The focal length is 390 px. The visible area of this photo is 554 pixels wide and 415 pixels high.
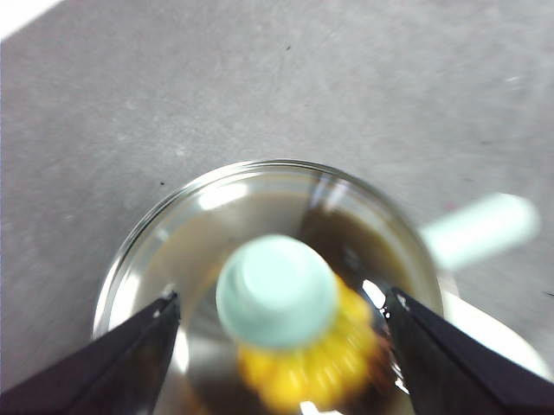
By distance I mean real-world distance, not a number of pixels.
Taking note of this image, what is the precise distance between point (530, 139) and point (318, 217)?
315 mm

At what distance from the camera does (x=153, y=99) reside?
0.422 m

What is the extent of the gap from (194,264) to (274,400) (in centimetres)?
7.8

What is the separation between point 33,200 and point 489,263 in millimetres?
412

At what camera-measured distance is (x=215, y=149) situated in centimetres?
39.4

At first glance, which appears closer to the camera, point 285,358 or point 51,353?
point 285,358

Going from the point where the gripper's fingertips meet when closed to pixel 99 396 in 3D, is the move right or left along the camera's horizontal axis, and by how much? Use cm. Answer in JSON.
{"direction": "left", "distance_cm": 3.8}

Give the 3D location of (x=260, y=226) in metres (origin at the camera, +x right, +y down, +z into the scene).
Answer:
(-0.012, 0.010, 0.207)

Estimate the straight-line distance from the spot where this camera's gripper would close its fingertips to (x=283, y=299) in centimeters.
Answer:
2.0

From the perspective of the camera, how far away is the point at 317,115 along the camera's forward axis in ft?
1.368

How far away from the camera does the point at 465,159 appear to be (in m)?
0.392

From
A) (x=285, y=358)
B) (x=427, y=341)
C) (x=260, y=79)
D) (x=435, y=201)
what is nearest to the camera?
(x=427, y=341)

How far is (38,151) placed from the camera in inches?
15.29

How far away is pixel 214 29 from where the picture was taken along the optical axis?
0.476 metres

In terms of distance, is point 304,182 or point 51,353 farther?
point 51,353

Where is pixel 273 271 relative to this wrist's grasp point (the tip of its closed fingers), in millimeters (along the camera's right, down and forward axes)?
(-5, -7, 20)

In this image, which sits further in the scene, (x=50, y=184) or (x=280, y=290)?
(x=50, y=184)

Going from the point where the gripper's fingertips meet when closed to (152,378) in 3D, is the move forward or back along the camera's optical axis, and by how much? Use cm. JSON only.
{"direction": "back", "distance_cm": 2.0}

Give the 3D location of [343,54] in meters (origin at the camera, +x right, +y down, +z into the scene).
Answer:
(0.069, -0.179, 0.459)

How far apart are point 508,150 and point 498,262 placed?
0.127 m

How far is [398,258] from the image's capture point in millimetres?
192

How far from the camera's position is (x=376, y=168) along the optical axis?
0.387m

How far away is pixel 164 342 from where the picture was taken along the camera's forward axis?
0.109m

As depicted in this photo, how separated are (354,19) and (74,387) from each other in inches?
20.05

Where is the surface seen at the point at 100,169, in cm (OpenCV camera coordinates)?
(-17.5, -3.7, 37.9)

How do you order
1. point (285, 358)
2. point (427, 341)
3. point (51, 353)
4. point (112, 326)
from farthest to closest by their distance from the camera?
1. point (51, 353)
2. point (285, 358)
3. point (112, 326)
4. point (427, 341)

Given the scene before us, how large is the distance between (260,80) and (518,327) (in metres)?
0.342
